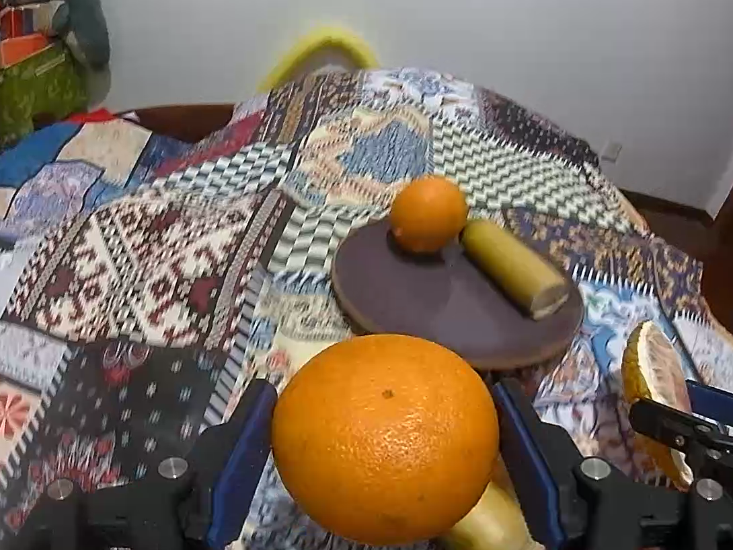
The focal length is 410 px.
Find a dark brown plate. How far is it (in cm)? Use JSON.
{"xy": [439, 297], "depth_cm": 31.0}
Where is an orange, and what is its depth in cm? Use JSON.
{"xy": [387, 425], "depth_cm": 9.1}
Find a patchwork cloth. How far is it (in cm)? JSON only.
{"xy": [174, 279], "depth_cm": 26.6}
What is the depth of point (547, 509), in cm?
6.7
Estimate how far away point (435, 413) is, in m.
0.09
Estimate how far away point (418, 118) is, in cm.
54.1
